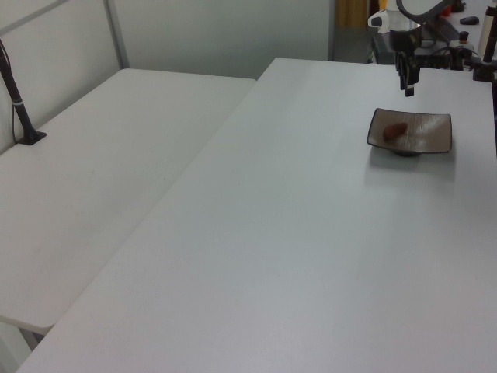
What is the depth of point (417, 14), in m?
0.999
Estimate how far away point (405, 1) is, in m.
0.998
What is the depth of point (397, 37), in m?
1.158
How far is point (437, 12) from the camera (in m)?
0.983
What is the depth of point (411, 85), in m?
1.223
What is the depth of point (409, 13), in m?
1.010
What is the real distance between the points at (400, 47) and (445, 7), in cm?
19.9
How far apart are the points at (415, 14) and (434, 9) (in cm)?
4.0
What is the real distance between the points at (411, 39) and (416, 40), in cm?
1.7
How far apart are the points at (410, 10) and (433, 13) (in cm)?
4.7
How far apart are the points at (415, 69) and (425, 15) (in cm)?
18.9
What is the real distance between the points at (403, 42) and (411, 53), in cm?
3.5
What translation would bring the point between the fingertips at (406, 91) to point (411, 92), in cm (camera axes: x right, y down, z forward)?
0.1, 1.1, -3.3
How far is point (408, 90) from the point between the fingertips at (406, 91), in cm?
4.0
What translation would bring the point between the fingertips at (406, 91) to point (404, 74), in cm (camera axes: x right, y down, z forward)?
-2.4, -3.0, -5.9
